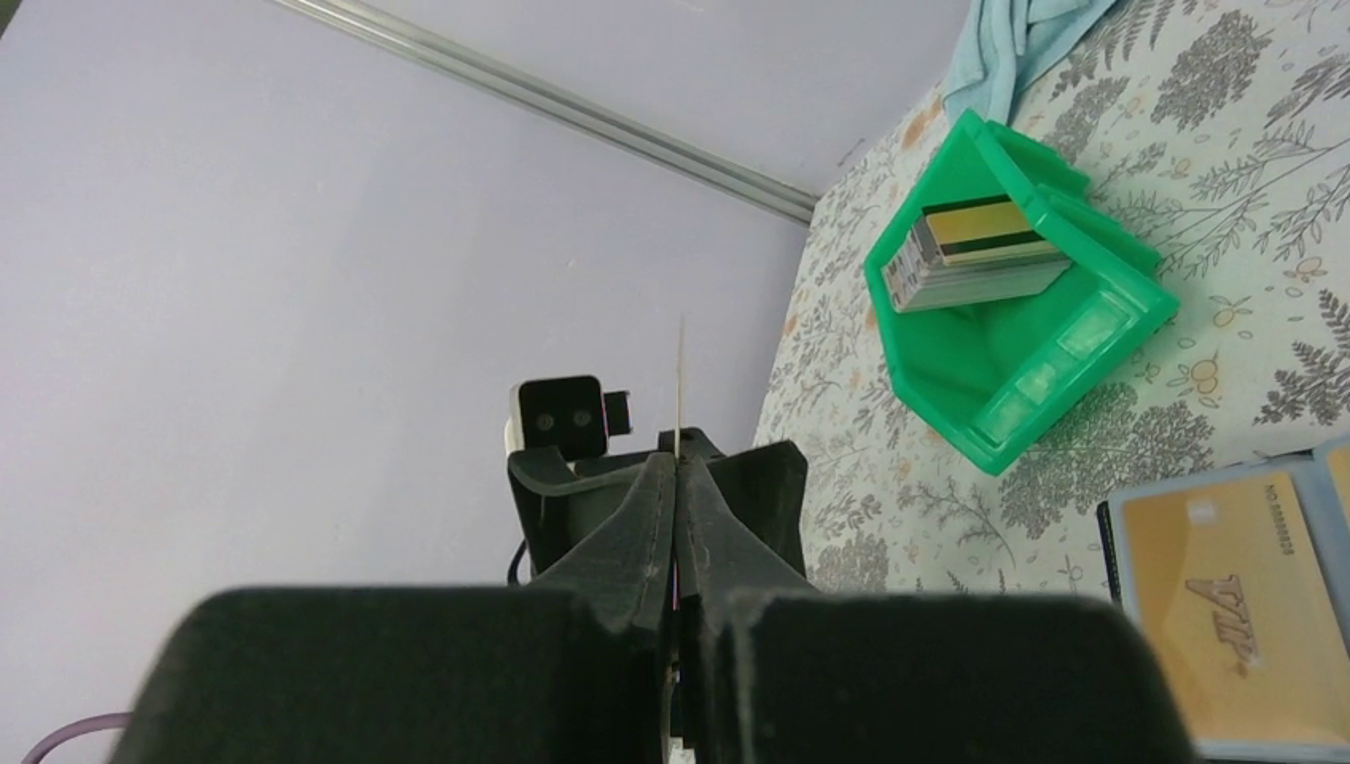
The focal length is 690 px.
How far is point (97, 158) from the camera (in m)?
0.74
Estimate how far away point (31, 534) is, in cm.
65.9
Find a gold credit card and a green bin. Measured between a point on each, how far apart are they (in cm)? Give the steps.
Gold credit card: at (1229, 588), depth ≈ 23.1 cm
Green bin: at (991, 362), depth ≈ 42.1 cm
Gap across the image ≈ 8.4 cm
Depth gap = 42.1 - 23.1 = 19.0 cm
Total distance = √(gap across the image² + depth gap²) = √(8.4² + 19.0²) = 20.8 cm
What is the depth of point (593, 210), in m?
0.88
